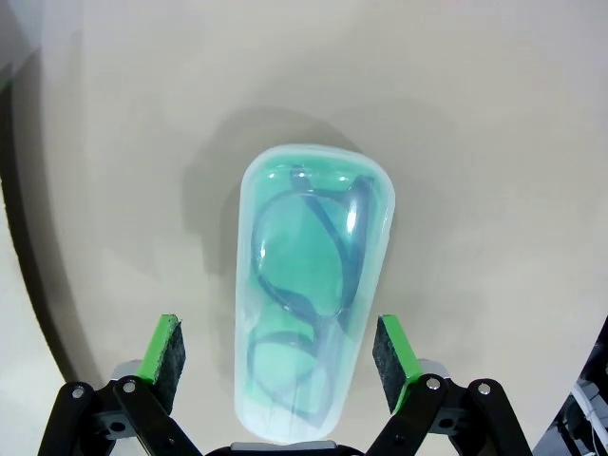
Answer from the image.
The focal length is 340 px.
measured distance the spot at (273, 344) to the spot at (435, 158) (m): 0.118
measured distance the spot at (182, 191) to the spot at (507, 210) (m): 0.162
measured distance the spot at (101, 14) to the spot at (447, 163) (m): 0.182
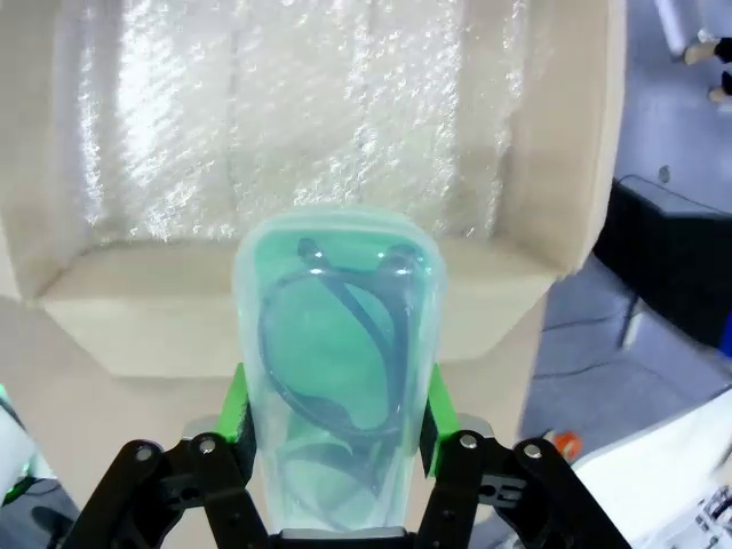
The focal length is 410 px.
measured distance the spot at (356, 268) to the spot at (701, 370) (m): 2.841
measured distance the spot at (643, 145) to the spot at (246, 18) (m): 1.693
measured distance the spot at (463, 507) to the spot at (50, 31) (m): 0.332
